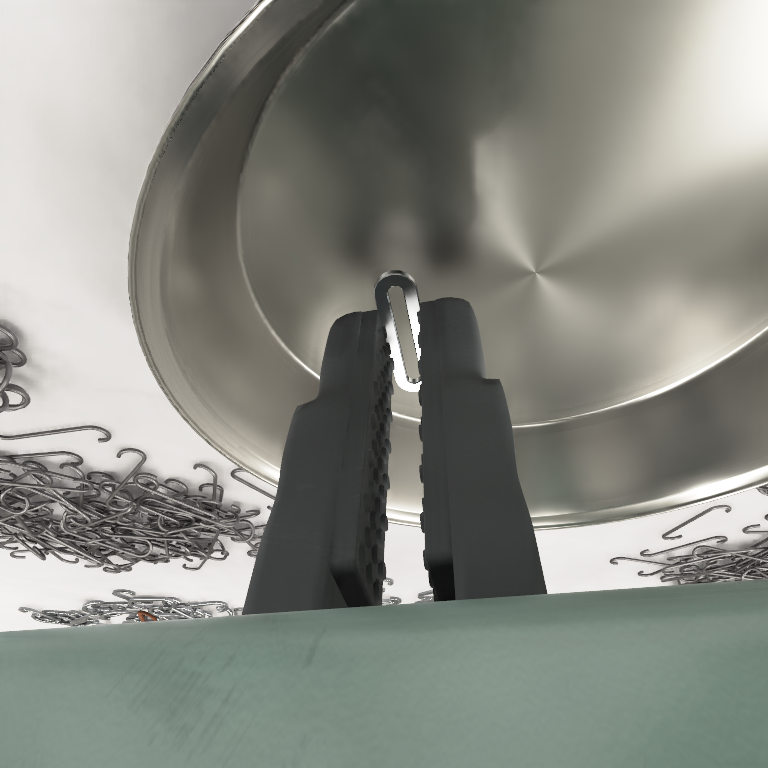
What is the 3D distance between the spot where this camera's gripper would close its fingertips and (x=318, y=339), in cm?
2.6

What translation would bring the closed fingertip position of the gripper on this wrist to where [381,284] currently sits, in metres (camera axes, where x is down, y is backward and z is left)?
(0.005, 0.026, 0.006)

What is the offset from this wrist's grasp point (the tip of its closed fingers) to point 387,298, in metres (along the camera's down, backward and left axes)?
(0.007, 0.025, 0.005)

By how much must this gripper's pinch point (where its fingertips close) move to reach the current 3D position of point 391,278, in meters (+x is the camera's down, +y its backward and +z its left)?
(0.004, 0.027, 0.004)

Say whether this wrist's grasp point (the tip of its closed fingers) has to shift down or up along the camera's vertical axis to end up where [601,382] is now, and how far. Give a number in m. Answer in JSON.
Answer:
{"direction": "down", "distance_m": 0.024}

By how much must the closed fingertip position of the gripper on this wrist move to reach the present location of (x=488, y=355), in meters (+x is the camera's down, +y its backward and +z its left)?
(0.017, -0.006, -0.022)

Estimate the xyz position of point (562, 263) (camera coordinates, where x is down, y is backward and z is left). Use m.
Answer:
(-0.026, -0.114, -0.038)

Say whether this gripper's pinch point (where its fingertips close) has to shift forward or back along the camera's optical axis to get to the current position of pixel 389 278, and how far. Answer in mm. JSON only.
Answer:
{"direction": "back", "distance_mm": 27}

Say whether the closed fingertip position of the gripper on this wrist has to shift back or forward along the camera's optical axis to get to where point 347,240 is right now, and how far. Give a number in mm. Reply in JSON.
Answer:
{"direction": "back", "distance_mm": 24}

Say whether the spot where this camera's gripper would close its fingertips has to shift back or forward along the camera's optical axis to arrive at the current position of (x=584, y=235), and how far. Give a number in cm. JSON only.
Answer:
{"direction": "back", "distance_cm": 2.5}

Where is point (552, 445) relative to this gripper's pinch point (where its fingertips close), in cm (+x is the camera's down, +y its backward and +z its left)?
(4.3, -3.0, -4.6)

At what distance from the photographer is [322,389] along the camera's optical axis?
0.094 m

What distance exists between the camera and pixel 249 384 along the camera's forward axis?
4.88 inches

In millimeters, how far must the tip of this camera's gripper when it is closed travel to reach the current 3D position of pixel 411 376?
27

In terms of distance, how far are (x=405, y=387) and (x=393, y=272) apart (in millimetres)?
29

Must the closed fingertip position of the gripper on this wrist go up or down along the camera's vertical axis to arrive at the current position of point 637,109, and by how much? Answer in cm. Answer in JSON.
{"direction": "up", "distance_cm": 2.0}

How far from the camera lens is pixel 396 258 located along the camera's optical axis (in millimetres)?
113

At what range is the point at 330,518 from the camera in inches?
2.74
